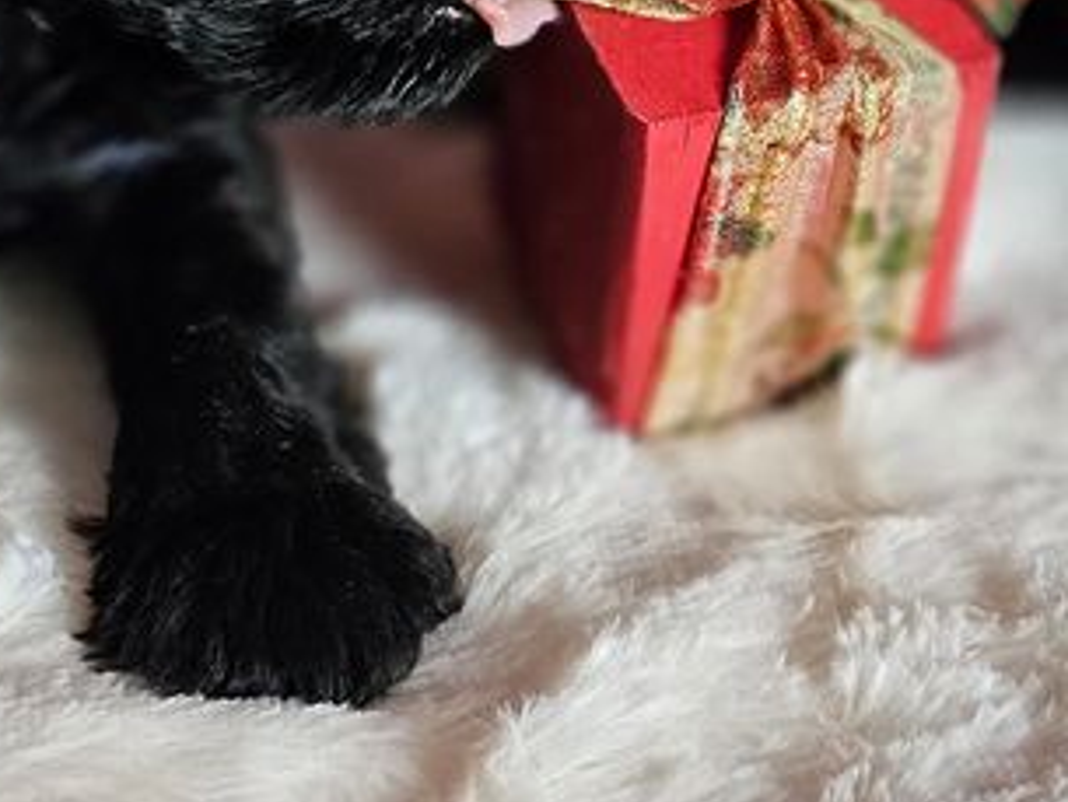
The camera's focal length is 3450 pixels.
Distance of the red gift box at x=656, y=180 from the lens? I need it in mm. 385 mm
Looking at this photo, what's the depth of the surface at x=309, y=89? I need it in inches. 15.2 in
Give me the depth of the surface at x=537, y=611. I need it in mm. 382 mm
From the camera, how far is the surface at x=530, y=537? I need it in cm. 39.3 cm
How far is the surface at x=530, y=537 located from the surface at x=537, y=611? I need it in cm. 1.3 cm
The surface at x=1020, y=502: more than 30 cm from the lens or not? yes
